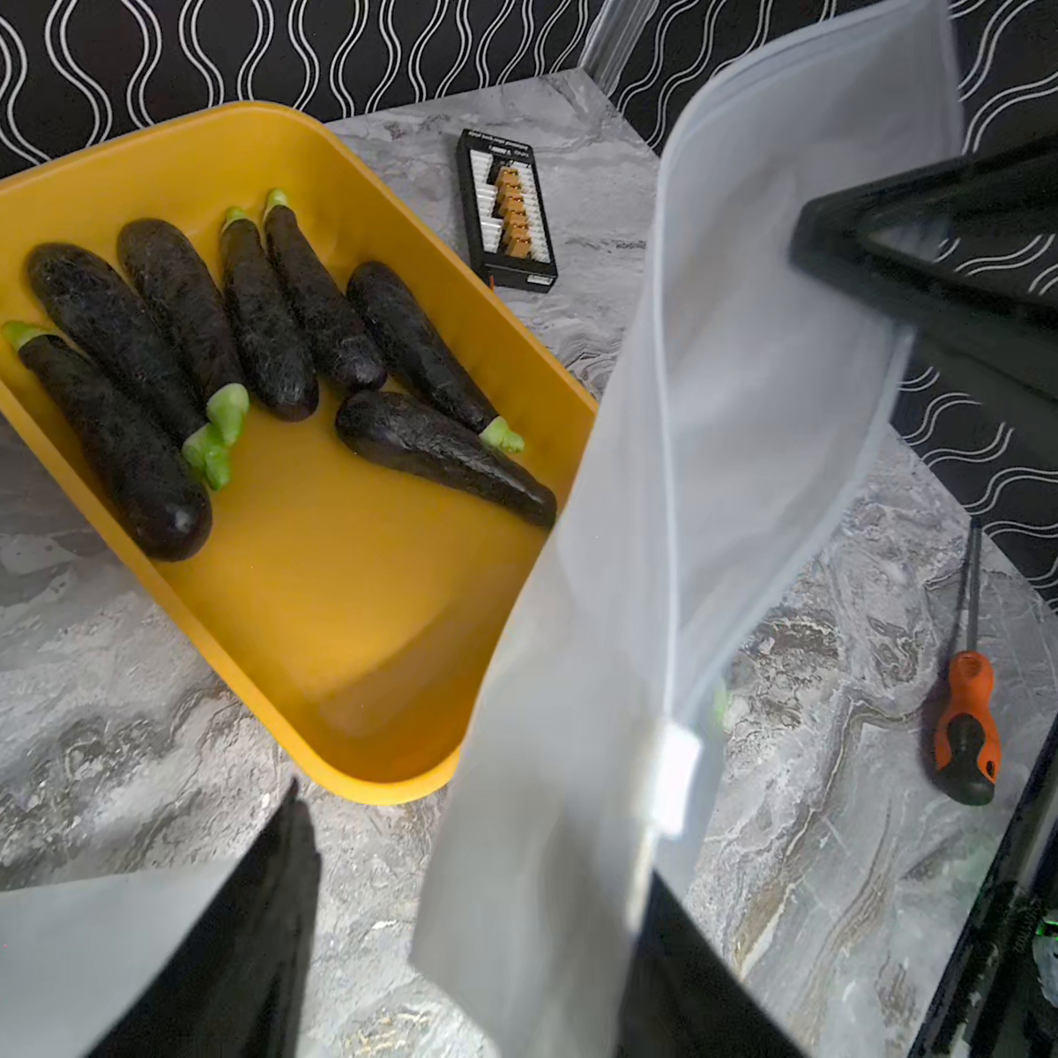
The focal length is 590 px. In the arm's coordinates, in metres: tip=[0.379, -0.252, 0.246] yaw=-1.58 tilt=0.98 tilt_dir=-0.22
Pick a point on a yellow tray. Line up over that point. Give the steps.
Yellow tray: at (345, 592)
Where the gripper would land: (443, 834)
Error right in the image: about 0.007 m (measured parallel to the ground, though from here the point appears left of the landing spot)
Error up in the image: about 0.113 m
Image right, in the arm's axes = (cos(yaw), sin(yaw)) = (cos(-1.58), sin(-1.58)) = (-0.009, -1.000)
Image up, in the arm's axes = (-sin(yaw), cos(yaw)) = (1.000, -0.009)
Move = error right * image right + error up * image up = 0.007 * (-0.009, -1.000) + 0.113 * (1.000, -0.009) = (0.113, -0.008) m
Target = tip + move = (0.379, -0.252) + (0.113, -0.008) = (0.492, -0.260) m
Length of the move = sqrt(0.113^2 + (-0.008)^2) = 0.113 m
Lined up before moving (within 0.02 m)? 0.113 >= 0.02, so no
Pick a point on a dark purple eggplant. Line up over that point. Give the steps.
Dark purple eggplant: at (403, 435)
Where the gripper would land: (443, 834)
Error right in the image: about 0.028 m (measured parallel to the ground, though from here the point appears left of the landing spot)
Error up in the image: about 0.190 m
Image right, in the arm's axes = (cos(yaw), sin(yaw)) = (cos(-1.58), sin(-1.58)) = (-0.009, -1.000)
Image up, in the arm's axes = (-sin(yaw), cos(yaw)) = (1.000, -0.009)
Move = error right * image right + error up * image up = 0.028 * (-0.009, -1.000) + 0.190 * (1.000, -0.009) = (0.190, -0.030) m
Target = tip + move = (0.379, -0.252) + (0.190, -0.030) = (0.569, -0.282) m
Length of the move = sqrt(0.190^2 + (-0.030)^2) = 0.192 m
Lined up before moving (within 0.02 m)? 0.192 >= 0.02, so no
